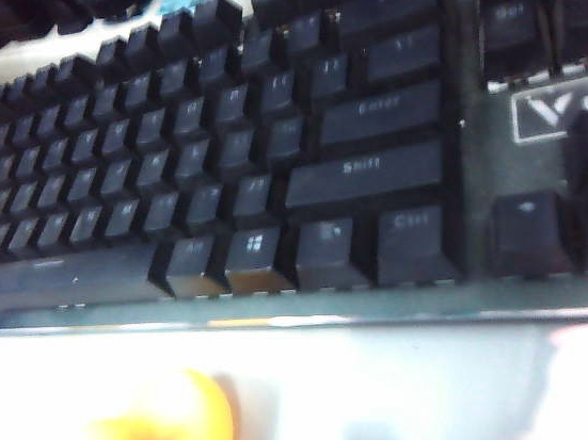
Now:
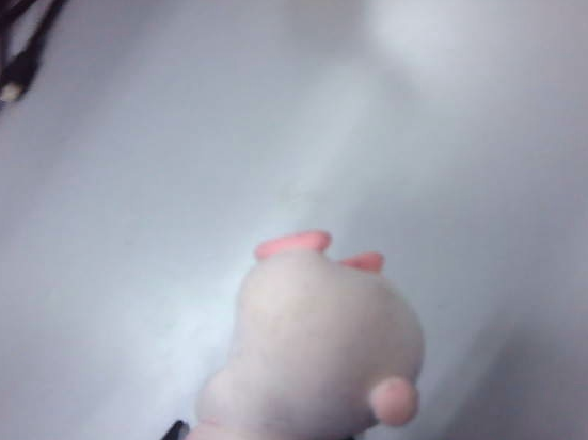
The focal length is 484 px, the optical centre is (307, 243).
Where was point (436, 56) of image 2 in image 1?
out of view
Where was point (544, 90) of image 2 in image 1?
out of view
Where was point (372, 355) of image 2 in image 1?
out of view
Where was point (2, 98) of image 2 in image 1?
out of view
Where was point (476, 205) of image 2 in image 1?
out of view
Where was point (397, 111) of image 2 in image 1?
out of view
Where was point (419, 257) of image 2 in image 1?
out of view
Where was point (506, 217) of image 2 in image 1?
out of view
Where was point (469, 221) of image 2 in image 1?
out of view
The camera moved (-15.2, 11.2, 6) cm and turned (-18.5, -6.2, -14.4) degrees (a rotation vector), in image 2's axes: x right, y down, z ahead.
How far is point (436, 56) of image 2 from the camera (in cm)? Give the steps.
Same point in image 1: out of view, so can't triangulate
Depth ≈ 15.3 cm
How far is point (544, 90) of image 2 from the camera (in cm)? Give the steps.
Same point in image 1: out of view, so can't triangulate
Depth ≈ 13.5 cm
